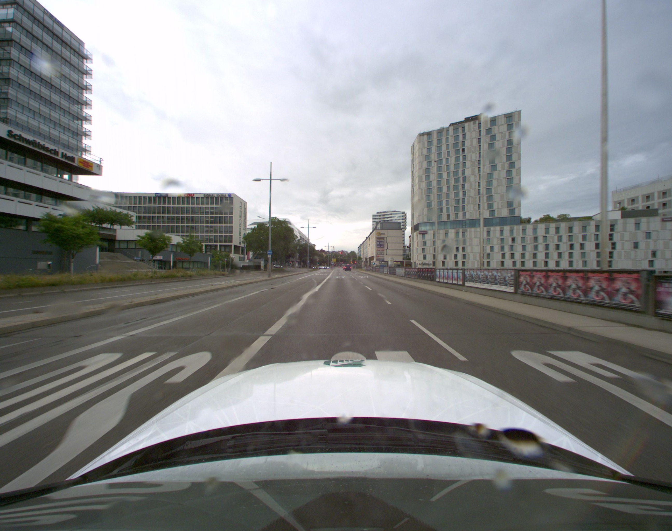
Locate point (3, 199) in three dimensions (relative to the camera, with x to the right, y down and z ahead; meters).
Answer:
(-39.79, -7.49, 29.64)

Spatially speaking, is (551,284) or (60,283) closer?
(551,284)

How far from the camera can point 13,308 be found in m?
10.7

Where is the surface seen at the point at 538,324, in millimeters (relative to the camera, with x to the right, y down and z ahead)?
(5044, 1520, 6397)

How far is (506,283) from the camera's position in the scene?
10.0 metres

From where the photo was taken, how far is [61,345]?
5.08m

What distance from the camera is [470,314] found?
26.0 ft

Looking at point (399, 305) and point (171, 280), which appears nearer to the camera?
point (399, 305)

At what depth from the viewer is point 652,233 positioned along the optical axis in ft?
253

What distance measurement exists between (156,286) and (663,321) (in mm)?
29797

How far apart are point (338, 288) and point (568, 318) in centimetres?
1237

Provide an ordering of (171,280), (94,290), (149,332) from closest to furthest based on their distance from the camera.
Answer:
(149,332)
(94,290)
(171,280)

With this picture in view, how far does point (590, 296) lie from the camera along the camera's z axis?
6643 mm

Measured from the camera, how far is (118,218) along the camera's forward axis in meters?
55.1

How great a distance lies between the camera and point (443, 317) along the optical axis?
24.7 feet

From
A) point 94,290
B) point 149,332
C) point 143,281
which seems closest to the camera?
point 149,332

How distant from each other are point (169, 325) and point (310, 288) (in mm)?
11154

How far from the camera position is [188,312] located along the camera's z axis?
8708 millimetres

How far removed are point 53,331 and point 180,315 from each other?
9.06 feet

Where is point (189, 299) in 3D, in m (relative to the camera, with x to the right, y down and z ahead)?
(-7.37, 1.69, 12.26)

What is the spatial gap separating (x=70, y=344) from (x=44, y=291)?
18560mm

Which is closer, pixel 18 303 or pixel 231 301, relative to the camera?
pixel 231 301

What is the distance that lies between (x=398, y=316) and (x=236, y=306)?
6.26m
